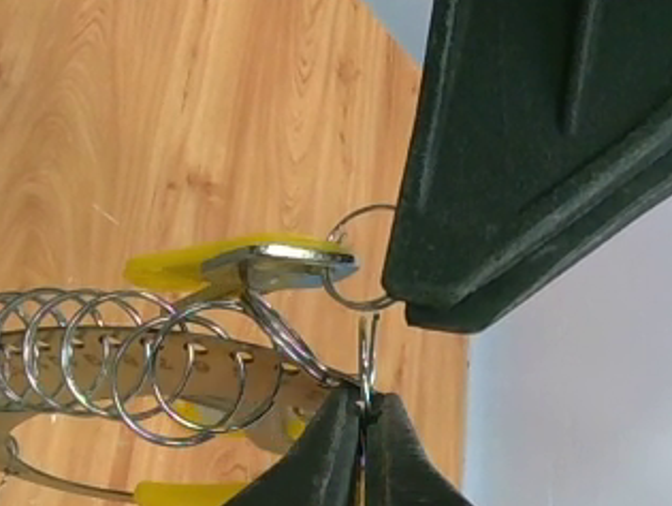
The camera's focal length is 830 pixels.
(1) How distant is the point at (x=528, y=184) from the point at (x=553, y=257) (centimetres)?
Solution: 1.3 centimetres.
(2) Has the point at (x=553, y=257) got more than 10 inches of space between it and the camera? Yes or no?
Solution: No.
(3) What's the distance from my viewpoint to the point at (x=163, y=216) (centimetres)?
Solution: 58.5 centimetres.
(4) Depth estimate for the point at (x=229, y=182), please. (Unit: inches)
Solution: 25.6 inches.
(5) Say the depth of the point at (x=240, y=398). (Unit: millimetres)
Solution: 141 millimetres.
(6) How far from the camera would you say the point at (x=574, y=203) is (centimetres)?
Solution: 12.3 centimetres.
